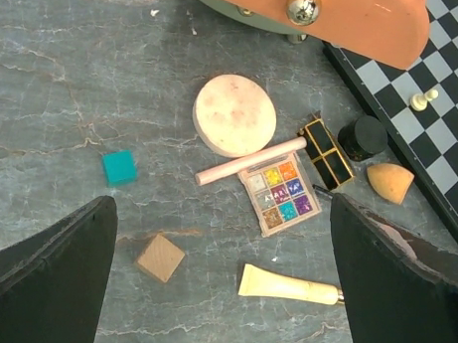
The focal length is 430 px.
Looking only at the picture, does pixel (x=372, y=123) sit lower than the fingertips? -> No.
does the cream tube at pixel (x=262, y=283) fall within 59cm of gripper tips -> Yes
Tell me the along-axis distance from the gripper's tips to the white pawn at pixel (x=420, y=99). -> Along where the gripper points, the separation between its tips and the white pawn at pixel (x=420, y=99) is 295mm.
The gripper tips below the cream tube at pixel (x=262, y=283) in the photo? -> No.
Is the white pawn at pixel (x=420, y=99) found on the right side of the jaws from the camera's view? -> Yes
